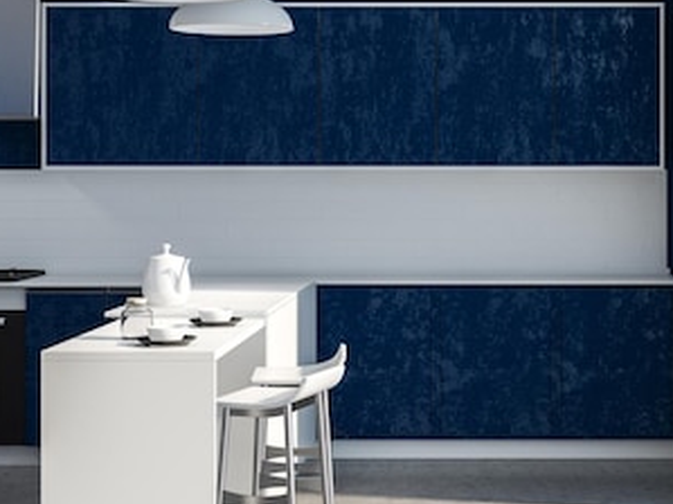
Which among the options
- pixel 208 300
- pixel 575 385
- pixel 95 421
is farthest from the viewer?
pixel 575 385

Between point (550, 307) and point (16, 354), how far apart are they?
8.68 feet

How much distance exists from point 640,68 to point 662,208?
83 cm

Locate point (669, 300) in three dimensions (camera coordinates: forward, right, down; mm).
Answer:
(6875, 1681, 247)

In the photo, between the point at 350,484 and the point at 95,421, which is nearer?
the point at 95,421

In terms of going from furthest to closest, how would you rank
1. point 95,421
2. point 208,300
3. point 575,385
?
point 575,385
point 208,300
point 95,421

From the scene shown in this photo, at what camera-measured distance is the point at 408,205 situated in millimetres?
7518

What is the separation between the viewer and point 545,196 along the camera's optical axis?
745 centimetres

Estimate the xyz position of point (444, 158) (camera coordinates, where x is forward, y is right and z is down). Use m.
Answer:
(7.13, 0.56, -0.48)

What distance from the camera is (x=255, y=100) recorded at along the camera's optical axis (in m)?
7.20

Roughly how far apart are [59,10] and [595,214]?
3020 millimetres

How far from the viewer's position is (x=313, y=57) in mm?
7148

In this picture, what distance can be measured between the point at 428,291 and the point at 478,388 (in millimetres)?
551

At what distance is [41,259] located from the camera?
7.68 meters

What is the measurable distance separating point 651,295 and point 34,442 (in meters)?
3.16

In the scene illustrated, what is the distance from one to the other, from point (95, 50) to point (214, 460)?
341cm

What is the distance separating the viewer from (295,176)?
7563 millimetres

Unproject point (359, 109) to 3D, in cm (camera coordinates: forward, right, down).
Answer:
(714, 12, -74)

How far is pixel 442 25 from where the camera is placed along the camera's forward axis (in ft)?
23.2

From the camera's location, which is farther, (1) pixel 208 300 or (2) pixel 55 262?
(2) pixel 55 262

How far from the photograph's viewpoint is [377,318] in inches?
276

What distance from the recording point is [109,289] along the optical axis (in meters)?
6.91

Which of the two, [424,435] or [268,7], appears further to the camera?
[424,435]
